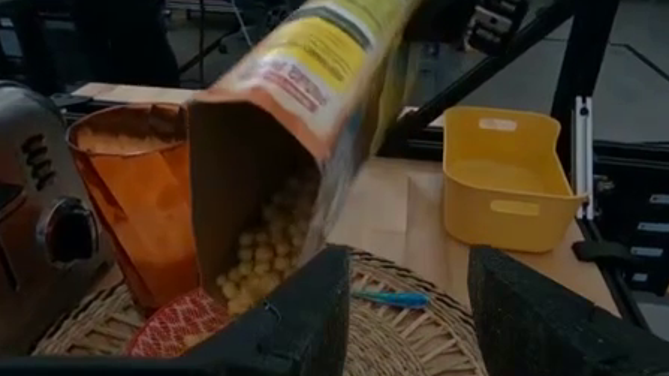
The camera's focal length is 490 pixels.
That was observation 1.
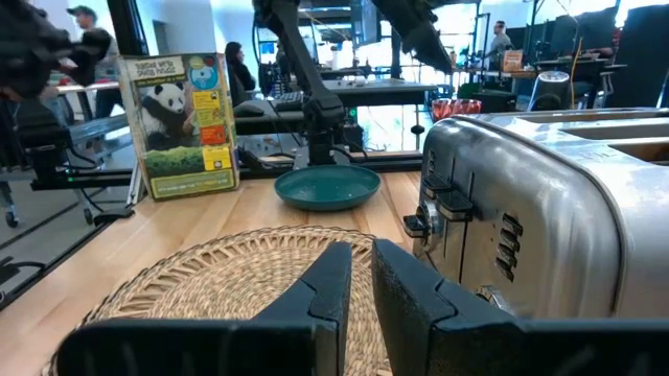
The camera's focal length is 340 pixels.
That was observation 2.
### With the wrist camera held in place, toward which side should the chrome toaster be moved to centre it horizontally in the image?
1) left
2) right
1) left

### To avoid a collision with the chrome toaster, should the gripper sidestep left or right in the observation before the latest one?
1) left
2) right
2) right

